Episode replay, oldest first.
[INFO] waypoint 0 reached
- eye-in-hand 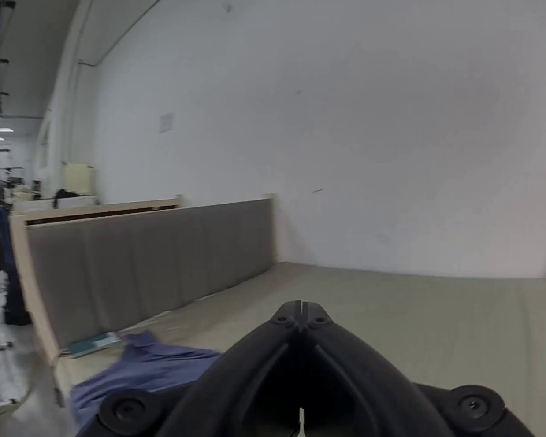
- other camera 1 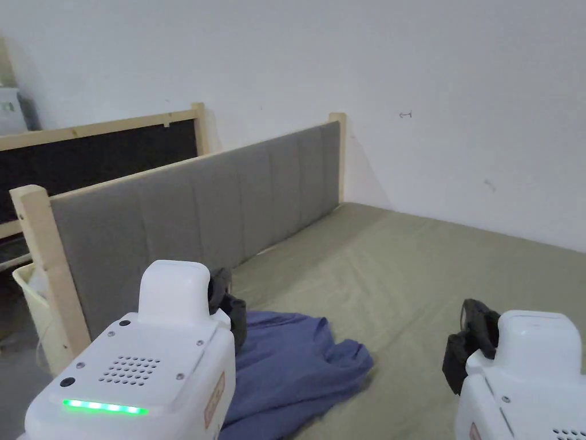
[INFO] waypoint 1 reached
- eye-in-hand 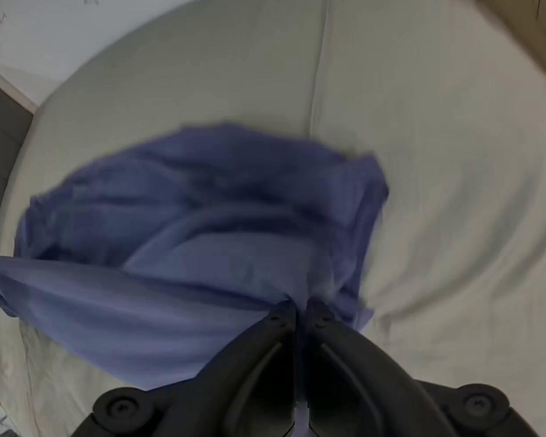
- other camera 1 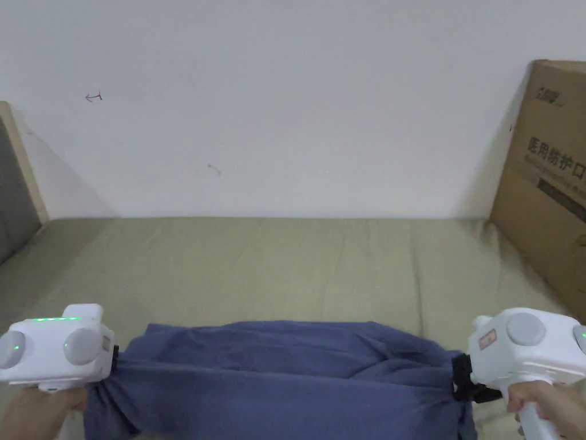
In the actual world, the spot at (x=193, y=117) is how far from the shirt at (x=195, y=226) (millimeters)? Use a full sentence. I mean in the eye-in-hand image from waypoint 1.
The straight-line distance between the spot at (x=193, y=117) and the shirt at (x=195, y=226) is 143 mm.
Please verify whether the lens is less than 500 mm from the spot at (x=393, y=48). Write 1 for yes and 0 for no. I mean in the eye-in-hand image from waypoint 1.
1
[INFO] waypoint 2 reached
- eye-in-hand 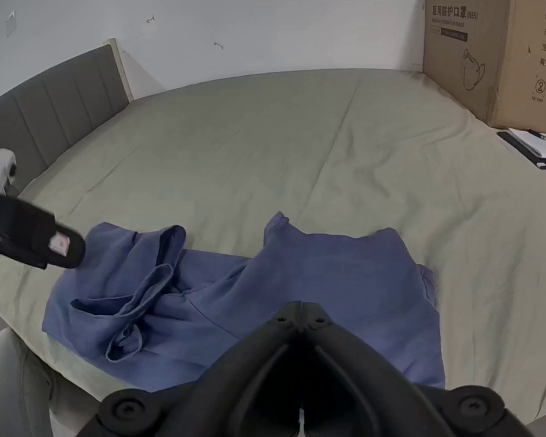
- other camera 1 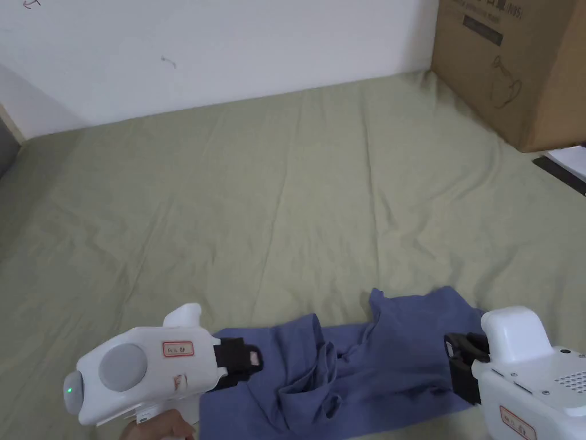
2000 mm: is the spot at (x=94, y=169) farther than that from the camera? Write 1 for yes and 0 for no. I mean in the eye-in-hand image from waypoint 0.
1
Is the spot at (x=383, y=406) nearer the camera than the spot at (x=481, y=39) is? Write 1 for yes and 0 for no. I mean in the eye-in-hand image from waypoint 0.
1
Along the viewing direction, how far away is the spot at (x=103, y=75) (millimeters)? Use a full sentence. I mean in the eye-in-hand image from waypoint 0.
In camera coordinates, the spot at (x=103, y=75) has a depth of 3173 mm.
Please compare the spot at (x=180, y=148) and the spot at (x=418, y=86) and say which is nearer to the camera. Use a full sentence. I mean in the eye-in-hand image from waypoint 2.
Between the spot at (x=180, y=148) and the spot at (x=418, y=86), the one closer to the camera is the spot at (x=180, y=148).
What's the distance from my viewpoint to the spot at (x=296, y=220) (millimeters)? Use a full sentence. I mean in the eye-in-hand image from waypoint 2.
The estimated depth of the spot at (x=296, y=220) from the camera is 317 mm.
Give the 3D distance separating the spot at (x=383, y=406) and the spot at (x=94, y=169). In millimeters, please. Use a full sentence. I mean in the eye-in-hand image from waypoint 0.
Going straight from the spot at (x=383, y=406) to the spot at (x=94, y=169) covers 4444 mm.
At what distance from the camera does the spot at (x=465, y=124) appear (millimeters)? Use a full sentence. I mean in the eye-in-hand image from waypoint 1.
The range from the camera to the spot at (x=465, y=124) is 175 mm.
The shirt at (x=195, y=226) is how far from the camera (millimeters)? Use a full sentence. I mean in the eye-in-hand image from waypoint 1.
The estimated depth of the shirt at (x=195, y=226) from the camera is 207 mm.
